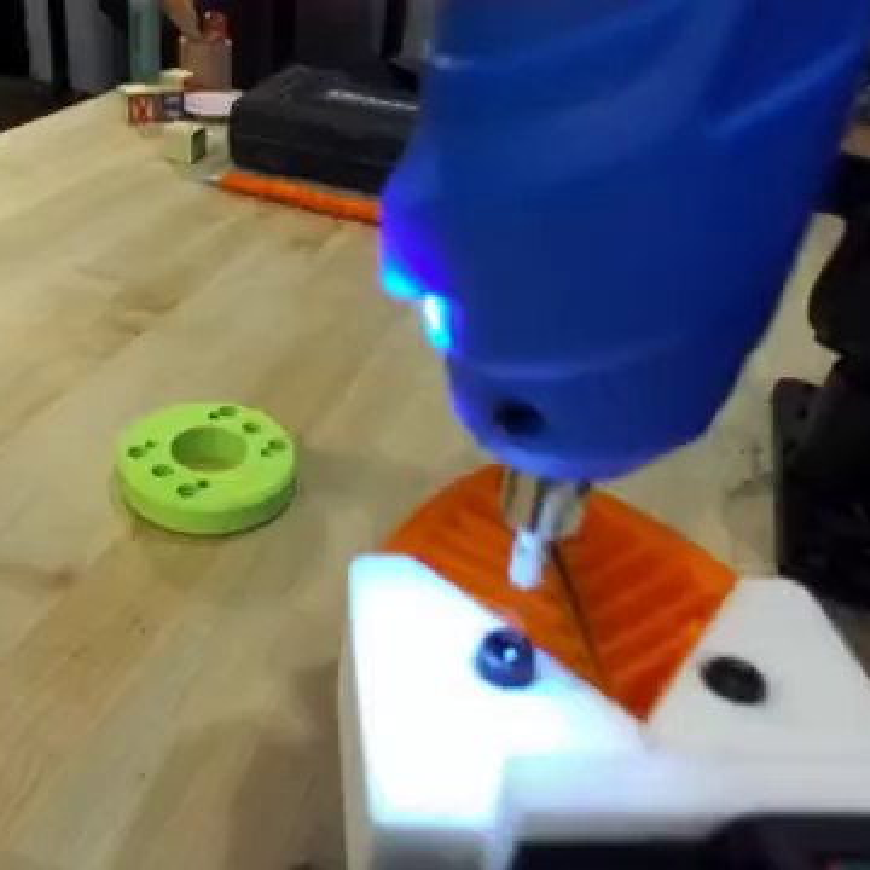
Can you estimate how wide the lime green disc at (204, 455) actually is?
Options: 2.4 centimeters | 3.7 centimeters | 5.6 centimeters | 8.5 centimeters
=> 8.5 centimeters
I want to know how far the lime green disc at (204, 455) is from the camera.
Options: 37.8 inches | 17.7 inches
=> 17.7 inches
